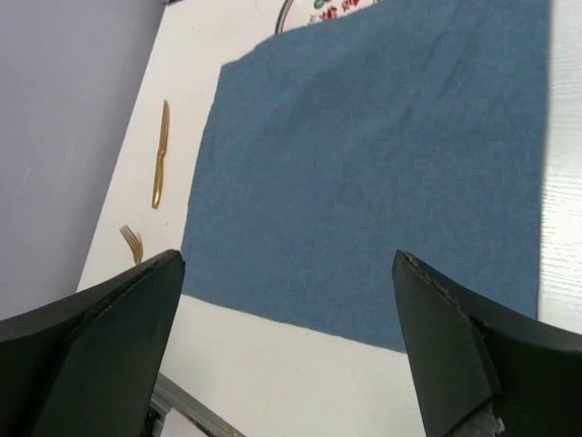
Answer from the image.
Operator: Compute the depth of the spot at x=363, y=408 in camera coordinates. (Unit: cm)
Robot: Estimated at 36.9 cm.
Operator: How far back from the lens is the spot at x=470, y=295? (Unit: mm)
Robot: Roughly 97 mm.
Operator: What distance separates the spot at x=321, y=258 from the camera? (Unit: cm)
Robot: 43.7 cm or so.
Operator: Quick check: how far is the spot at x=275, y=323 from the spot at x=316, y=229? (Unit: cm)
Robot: It's about 11.9 cm.
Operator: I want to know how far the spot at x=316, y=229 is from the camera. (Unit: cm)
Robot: Depth: 45.0 cm.
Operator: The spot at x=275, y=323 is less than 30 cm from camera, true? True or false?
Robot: False
